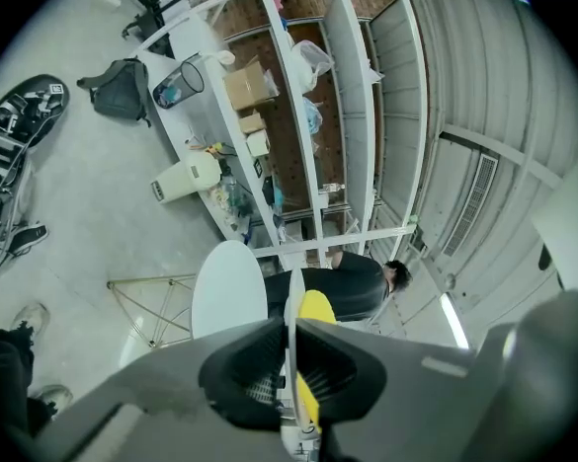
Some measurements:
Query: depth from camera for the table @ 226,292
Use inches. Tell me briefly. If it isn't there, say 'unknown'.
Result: Estimated at 16.8 inches.
